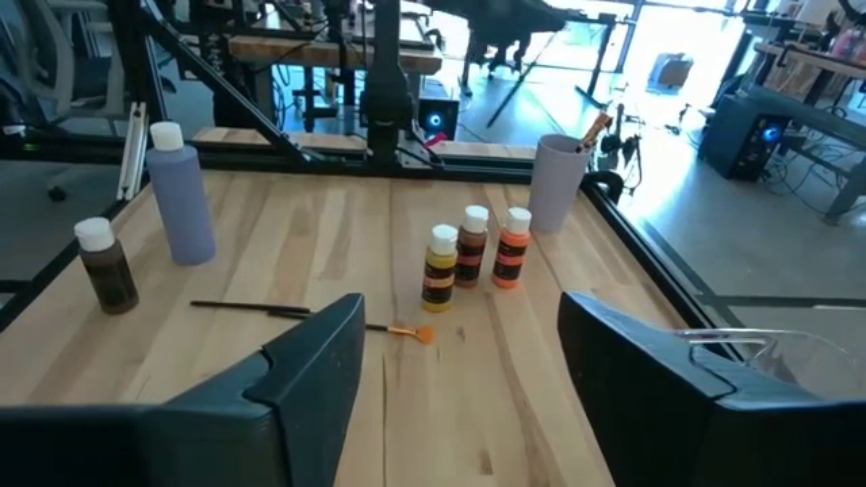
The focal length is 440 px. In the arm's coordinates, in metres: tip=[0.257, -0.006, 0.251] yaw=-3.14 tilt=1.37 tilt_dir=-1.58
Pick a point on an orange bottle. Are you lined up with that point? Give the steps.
Orange bottle: pixel (516, 236)
Spot straight below the gripper: below the picture
Error right in the picture ≈ 0.096 m
Error up in the picture ≈ 0.348 m
Picture right, in the arm's axes = (cos(yaw), sin(yaw)) = (cos(-3.14), sin(-3.14)) = (-1.000, -0.002)
Picture up, in the arm's axes = (-sin(yaw), cos(yaw)) = (0.002, -1.000)
Move = error right * picture right + error up * picture up = 0.096 * (-1.000, -0.002) + 0.348 * (0.002, -1.000) = (-0.095, -0.348) m
Target = tip + move = (0.257, -0.006) + (-0.095, -0.348) = (0.162, -0.354) m
Distance to move = sqrt((-0.095)^2 + (-0.348)^2) = 0.361 m
Lined up (within 0.02 m)? 0.361 >= 0.02, so no
